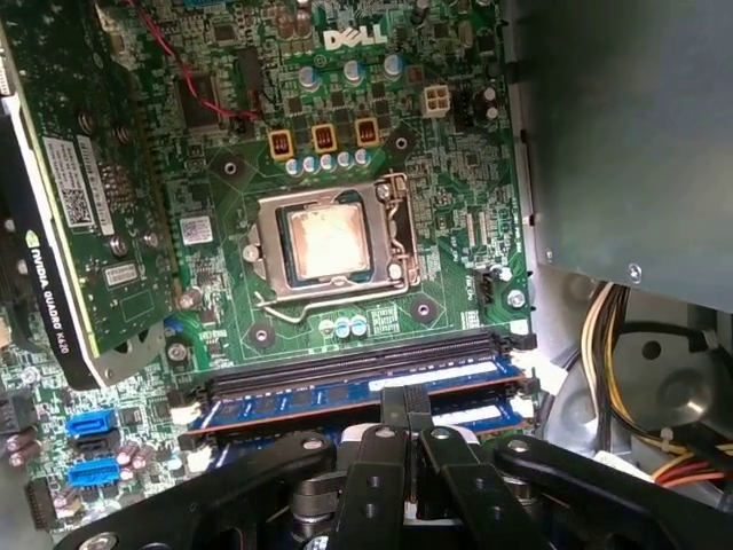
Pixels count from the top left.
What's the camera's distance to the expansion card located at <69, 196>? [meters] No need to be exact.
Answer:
0.13 meters
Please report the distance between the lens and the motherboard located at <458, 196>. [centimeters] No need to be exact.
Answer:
20 centimeters
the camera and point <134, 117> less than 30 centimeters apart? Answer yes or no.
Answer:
yes
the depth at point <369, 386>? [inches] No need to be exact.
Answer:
8 inches
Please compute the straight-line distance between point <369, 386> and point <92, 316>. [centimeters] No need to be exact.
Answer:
11 centimeters
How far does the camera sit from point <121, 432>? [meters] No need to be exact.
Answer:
0.21 meters
